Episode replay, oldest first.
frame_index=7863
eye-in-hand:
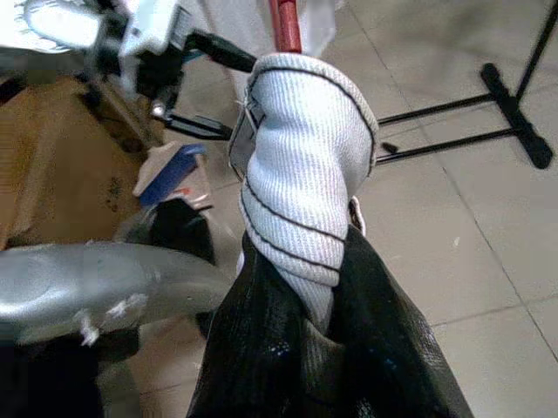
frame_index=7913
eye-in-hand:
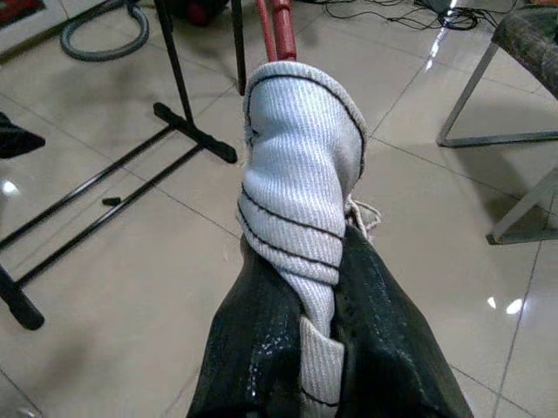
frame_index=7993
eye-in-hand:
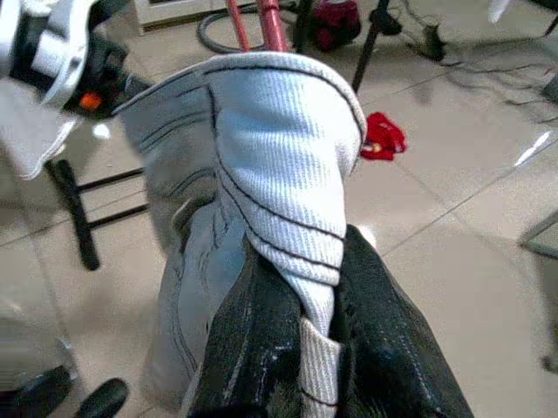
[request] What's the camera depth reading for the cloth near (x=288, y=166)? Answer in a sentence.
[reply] The cloth near (x=288, y=166) lies at roughly 6.7 cm from the camera.
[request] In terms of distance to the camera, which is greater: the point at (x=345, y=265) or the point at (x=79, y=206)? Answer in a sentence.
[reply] Between the point at (x=345, y=265) and the point at (x=79, y=206), the greater distance from the camera belongs to the point at (x=79, y=206).
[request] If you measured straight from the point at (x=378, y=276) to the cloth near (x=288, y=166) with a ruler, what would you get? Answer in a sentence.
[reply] The straight-line distance between the point at (x=378, y=276) and the cloth near (x=288, y=166) is 2.7 cm.
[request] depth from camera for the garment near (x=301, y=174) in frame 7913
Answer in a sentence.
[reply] Relative to the camera, the garment near (x=301, y=174) in frame 7913 sits at a depth of 6.6 cm.
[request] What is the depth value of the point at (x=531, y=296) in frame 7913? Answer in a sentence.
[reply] The point at (x=531, y=296) in frame 7913 has a depth from the camera of 86.8 cm.
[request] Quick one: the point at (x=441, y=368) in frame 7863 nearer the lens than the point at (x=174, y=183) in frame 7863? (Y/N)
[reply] Y.
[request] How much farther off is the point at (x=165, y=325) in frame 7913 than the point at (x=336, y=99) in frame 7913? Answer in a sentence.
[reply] The point at (x=165, y=325) in frame 7913 is farther from the camera than the point at (x=336, y=99) in frame 7913 by 76.8 cm.
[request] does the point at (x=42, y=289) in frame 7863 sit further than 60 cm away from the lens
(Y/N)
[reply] N.
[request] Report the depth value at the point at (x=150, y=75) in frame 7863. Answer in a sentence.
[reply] The camera is separated from the point at (x=150, y=75) in frame 7863 by 29.6 cm.
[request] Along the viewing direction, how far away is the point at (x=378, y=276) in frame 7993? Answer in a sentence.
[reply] From the lens, the point at (x=378, y=276) in frame 7993 is about 6.7 cm away.
